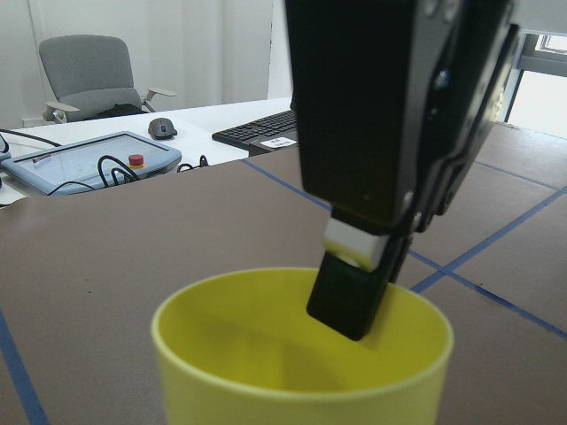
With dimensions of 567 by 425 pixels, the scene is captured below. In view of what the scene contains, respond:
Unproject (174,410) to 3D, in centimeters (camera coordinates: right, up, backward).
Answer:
(-2.9, -5.3, -11.1)

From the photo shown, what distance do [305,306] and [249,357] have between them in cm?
2.9

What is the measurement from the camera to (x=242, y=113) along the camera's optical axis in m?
1.381

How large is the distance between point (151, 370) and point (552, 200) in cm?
67.4

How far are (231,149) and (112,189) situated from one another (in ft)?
1.680

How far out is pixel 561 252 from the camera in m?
0.535

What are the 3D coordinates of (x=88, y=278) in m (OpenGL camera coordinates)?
(-0.195, -0.064, -0.410)

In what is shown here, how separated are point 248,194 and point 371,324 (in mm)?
474

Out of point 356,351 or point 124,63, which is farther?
point 124,63

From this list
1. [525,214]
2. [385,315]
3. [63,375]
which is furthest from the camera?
[525,214]

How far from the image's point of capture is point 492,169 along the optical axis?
0.788 metres

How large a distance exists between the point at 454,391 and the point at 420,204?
259 mm

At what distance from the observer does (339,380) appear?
159mm

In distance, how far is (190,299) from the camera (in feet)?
0.485

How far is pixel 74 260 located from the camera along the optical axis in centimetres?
43.4

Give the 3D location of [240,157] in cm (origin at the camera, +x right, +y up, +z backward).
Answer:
(-10.6, 14.1, -101.7)

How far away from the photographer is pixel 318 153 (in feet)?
0.376

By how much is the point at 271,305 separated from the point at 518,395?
274 millimetres

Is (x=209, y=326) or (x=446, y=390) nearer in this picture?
(x=209, y=326)

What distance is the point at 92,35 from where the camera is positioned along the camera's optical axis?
1.960 m

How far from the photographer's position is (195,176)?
2.121ft

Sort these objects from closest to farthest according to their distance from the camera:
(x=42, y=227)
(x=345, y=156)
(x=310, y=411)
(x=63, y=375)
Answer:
1. (x=310, y=411)
2. (x=345, y=156)
3. (x=63, y=375)
4. (x=42, y=227)

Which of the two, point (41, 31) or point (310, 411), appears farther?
point (41, 31)
